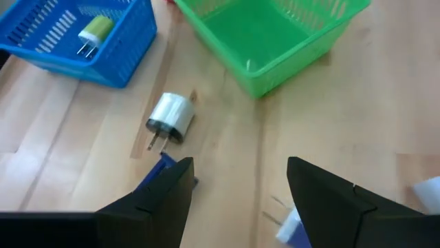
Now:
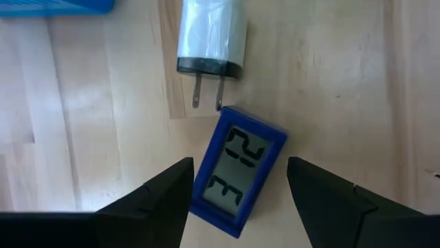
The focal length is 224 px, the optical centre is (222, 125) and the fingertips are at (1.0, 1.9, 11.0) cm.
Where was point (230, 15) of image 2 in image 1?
[185, 104]
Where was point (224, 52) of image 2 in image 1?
[175, 121]
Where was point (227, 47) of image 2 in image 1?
[177, 119]
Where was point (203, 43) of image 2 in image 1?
[166, 114]
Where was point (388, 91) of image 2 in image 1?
[255, 169]
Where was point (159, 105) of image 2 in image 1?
[126, 147]
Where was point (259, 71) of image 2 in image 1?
[191, 143]
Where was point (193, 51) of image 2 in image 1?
[158, 117]
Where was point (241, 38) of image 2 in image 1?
[187, 119]
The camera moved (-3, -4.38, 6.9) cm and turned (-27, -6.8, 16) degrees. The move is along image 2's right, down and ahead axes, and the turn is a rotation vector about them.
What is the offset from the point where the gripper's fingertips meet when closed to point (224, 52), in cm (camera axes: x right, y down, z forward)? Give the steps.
In image 1: (175, 121)
Lens distortion: small
With the camera's turn undone = (175, 121) rotated by (27, 6.8, -16) degrees = (183, 20)
Shift in x = 183 - 224 = -41 px
Pixels from centre = 183 - 222 = -39 px
Depth = (focal length * move right - pixels from centre * move ahead) / shift = (224 * (-3) - (-39) * 6.9) / (-41) = (-672 - (-269.1)) / (-41) = -402.9 / (-41) = 9.8 cm
Right of the camera = (x - centre x) * depth / focal length = (224 - 222) * 9.8 / 224 = 0.1 cm
Down from the camera = (y - centre y) * depth / focal length = (52 - 125) * 9.8 / 224 = -3.2 cm
Offset = (right, down, depth) - fingertips = (0.1, -3.2, 9.8) - (1.0, 1.9, 11.0) = (-0.9, -5.1, -1.2) cm
If I closed now, would that point be between the fingertips? no
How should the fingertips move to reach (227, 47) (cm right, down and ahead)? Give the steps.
In image 1: (177, 119)
Lens distortion: small
With the camera's turn undone = (177, 119) rotated by (27, 6.8, -16) degrees = (185, 17)
Shift in x = 185 - 227 = -42 px
Pixels from centre = 185 - 222 = -37 px
Depth = (focal length * move right - pixels from centre * move ahead) / shift = (224 * (-3) - (-37) * 6.9) / (-42) = (-672 - (-255.3)) / (-42) = -416.7 / (-42) = 9.9 cm
Right of the camera = (x - centre x) * depth / focal length = (227 - 222) * 9.9 / 224 = 0.2 cm
Down from the camera = (y - centre y) * depth / focal length = (47 - 125) * 9.9 / 224 = -3.4 cm
Offset = (right, down, depth) - fingertips = (0.2, -3.4, 9.9) - (1.0, 1.9, 11.0) = (-0.8, -5.3, -1.1) cm
If I closed now, would that point be between the fingertips? no
